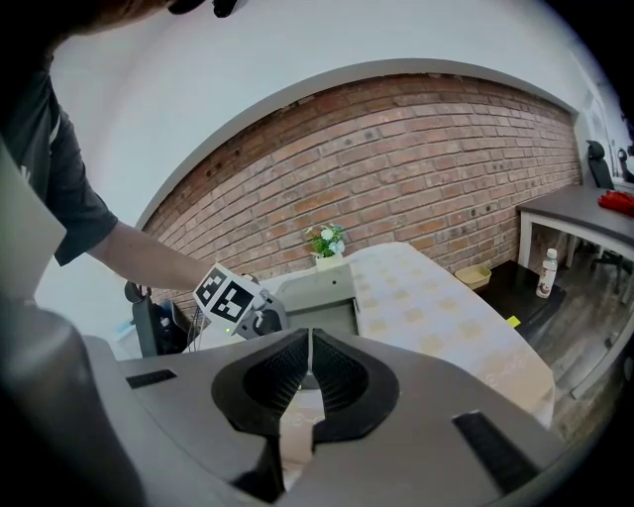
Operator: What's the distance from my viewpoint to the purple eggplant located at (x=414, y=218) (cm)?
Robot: no purple eggplant visible
